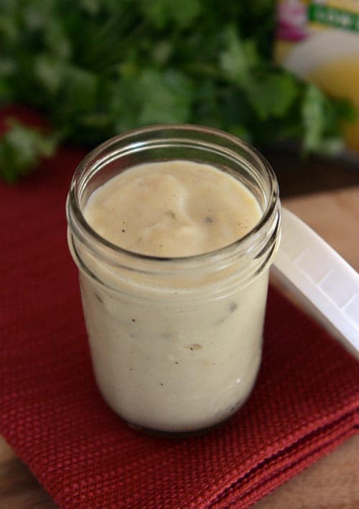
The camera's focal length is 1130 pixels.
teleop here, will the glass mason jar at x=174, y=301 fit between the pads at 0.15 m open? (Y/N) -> Y
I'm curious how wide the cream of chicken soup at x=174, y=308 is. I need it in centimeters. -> 6.1 cm
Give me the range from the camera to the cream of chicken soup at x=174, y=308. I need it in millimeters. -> 360 mm
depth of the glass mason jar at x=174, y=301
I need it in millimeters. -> 356 mm
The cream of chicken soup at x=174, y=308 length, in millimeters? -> 92 mm
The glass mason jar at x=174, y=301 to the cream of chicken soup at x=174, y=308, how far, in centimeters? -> 0.4 cm
